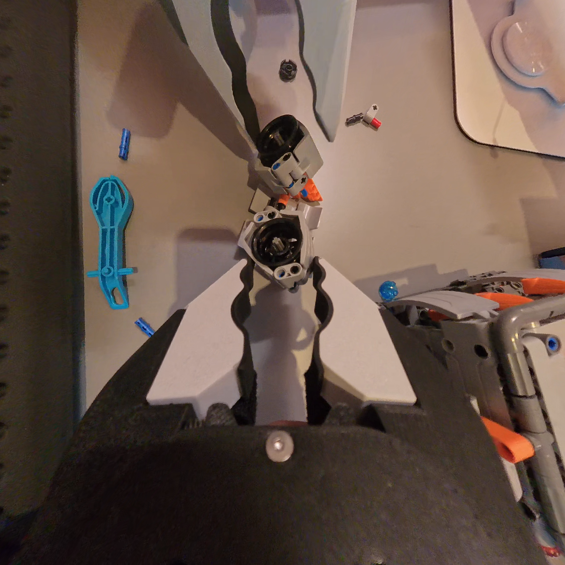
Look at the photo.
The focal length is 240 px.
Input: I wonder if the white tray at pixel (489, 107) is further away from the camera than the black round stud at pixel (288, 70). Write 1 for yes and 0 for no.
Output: 1
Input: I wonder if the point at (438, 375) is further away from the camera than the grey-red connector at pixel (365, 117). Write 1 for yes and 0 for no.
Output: 0
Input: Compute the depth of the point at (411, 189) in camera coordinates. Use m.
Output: 0.227 meters, roughly.
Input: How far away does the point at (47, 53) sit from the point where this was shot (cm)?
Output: 17.0 centimeters.
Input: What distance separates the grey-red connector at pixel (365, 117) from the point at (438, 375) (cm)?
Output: Roughly 23.9 centimeters.
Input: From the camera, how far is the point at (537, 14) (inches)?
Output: Roughly 10.6 inches.
